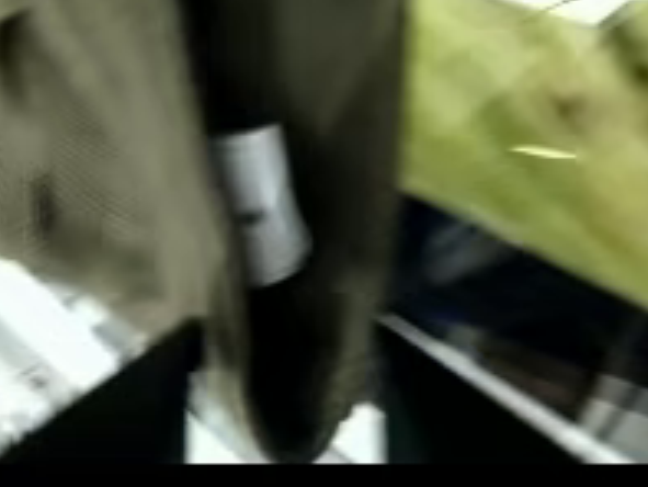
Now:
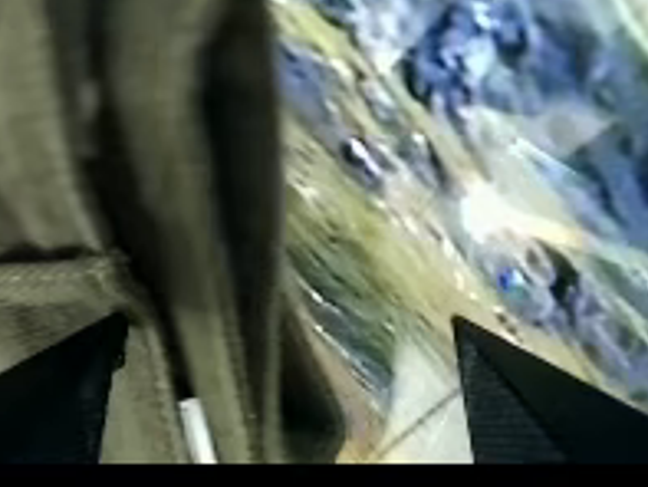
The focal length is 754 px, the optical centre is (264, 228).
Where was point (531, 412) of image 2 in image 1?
on the gripper
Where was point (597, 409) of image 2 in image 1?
on the gripper
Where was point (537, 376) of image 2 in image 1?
on the gripper
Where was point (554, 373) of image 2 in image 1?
on the gripper
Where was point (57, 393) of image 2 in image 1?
on the gripper
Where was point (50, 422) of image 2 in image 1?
on the gripper
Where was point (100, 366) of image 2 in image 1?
on the gripper
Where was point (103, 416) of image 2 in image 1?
on the gripper
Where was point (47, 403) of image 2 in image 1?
on the gripper
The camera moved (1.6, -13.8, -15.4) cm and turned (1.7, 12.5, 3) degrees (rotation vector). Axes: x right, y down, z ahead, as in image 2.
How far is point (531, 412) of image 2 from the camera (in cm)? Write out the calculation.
Match in image 1: it moves with the camera, so can't triangulate
Estimated depth ≈ 13.7 cm
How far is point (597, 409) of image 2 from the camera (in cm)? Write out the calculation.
Match in image 1: it moves with the camera, so can't triangulate
Estimated depth ≈ 12.3 cm
